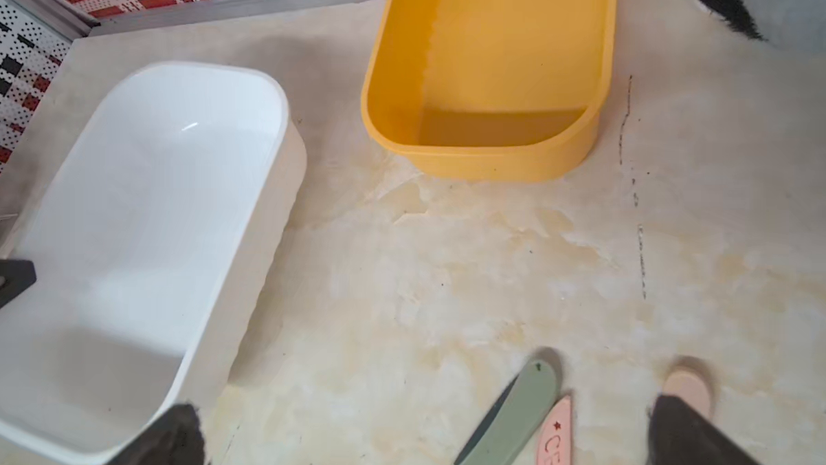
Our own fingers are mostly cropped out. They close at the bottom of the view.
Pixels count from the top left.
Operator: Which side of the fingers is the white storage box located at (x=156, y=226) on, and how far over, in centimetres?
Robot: Estimate: 21.7 centimetres to the left.
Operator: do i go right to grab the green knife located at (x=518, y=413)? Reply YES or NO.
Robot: YES
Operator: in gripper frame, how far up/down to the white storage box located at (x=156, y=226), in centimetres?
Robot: It's 11.6 centimetres down in the gripper's frame.
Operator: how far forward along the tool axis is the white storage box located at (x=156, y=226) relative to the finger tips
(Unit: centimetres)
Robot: 25.9 centimetres forward.
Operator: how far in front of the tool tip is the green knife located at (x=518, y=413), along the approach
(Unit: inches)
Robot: Around 4.7 inches forward.
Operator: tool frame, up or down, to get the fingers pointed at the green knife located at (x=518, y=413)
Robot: Move down.
